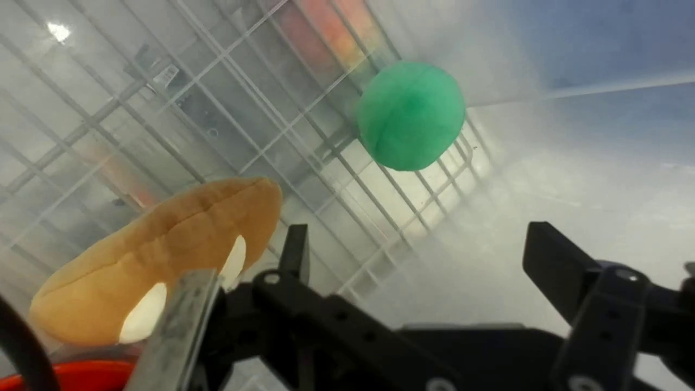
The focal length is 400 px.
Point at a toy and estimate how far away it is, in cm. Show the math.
Location: (412, 116)
Opposite edges: (371, 156), (447, 72)
Apparent span = √((447 − 371)² + (156 − 72)²) = 113 px
Real span ≈ 6.6 cm
Distance = focal length × real span / apparent span = 400 × 6.6 / 113 = 23.4 cm
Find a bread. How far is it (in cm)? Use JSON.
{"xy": [163, 260], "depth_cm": 21.5}
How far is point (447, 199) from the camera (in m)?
0.330
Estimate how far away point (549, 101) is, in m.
0.224
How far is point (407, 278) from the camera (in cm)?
32.7
